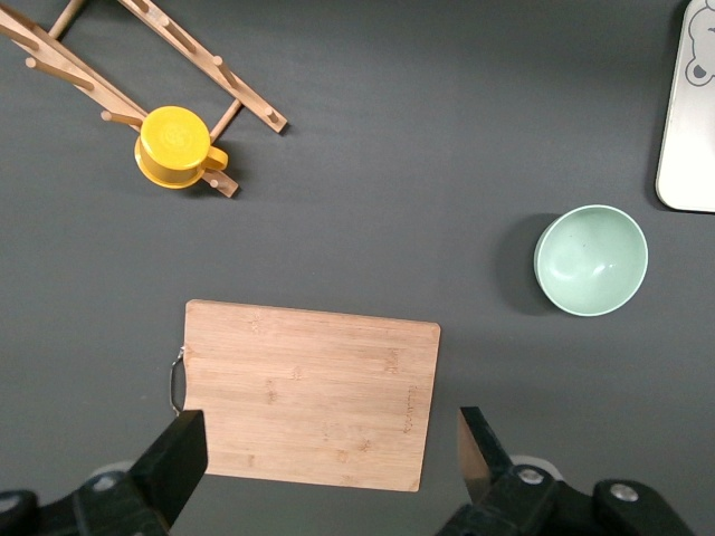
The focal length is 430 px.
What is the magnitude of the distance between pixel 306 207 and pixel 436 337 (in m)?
0.24

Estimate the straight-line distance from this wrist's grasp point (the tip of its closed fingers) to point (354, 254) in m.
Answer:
0.41

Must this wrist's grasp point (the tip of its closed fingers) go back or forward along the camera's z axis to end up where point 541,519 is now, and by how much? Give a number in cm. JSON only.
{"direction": "back", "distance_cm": 7.3}

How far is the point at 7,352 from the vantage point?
1.883 feet

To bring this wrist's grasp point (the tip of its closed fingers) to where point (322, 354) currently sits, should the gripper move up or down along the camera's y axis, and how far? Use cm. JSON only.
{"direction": "down", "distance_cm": 4.5}

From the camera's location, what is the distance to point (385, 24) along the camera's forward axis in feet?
1.74

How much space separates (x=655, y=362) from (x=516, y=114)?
38.7cm

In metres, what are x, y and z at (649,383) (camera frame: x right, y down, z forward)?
(0.399, 0.153, 0.593)

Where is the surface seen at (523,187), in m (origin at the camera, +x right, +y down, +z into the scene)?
(0.210, -0.111, 0.558)

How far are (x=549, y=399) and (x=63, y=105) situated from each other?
0.74m

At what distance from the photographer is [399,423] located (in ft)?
1.91

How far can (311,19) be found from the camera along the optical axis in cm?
52.8

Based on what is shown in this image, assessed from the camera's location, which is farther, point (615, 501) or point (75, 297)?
point (75, 297)

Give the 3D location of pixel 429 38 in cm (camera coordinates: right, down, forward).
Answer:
(8.5, -29.1, 53.3)

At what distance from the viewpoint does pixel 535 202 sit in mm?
560

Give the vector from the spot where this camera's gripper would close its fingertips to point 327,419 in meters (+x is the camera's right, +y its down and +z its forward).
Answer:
(-0.034, 0.135, 0.417)

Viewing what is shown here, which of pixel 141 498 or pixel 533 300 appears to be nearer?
pixel 141 498

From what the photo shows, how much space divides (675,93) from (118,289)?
757mm

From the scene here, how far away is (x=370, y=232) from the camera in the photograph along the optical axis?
56.2 centimetres

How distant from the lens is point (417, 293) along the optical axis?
573 mm

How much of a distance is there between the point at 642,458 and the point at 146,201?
76.3 cm

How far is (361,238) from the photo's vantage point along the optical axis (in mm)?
563

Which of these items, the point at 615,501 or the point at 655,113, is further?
the point at 655,113

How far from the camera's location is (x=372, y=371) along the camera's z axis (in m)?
0.57

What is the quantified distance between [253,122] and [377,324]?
0.30m
